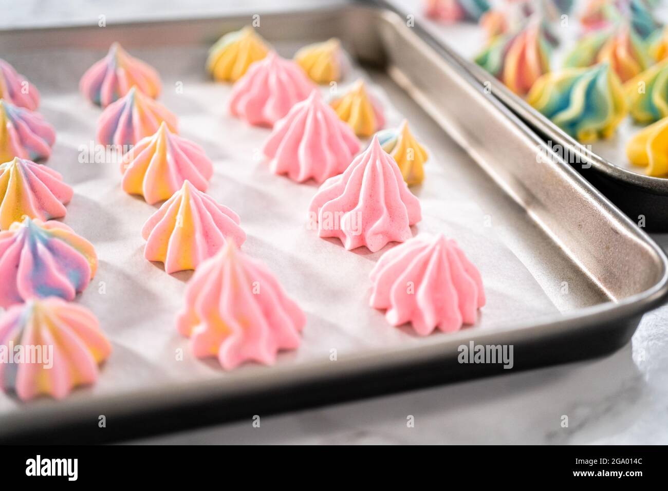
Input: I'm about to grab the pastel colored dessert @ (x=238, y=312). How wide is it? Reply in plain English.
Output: roughly 3.9 cm
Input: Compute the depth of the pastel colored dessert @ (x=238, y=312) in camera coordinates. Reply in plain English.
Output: I'd say 34.6 cm.
